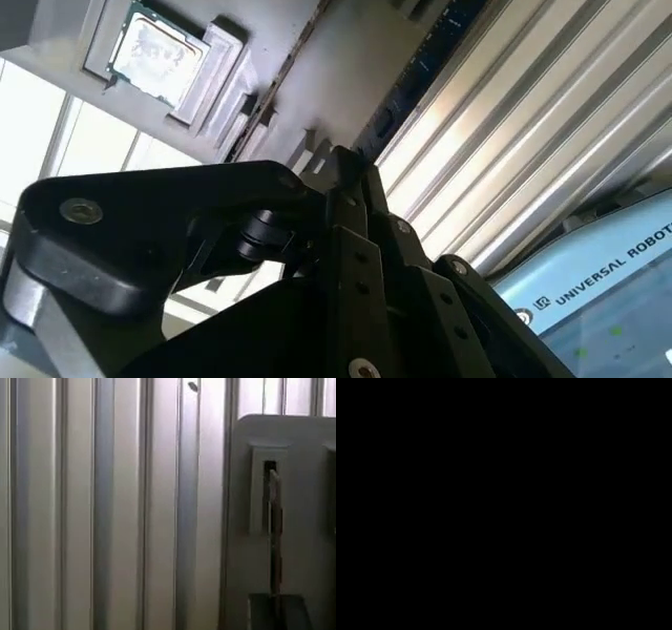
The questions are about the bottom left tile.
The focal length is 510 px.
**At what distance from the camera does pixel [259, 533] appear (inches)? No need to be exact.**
about 9 in

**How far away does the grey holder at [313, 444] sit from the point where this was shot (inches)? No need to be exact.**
about 9 in

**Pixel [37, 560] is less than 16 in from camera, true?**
yes

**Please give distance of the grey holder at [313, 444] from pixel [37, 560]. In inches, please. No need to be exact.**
about 6 in

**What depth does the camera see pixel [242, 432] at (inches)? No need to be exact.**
about 9 in

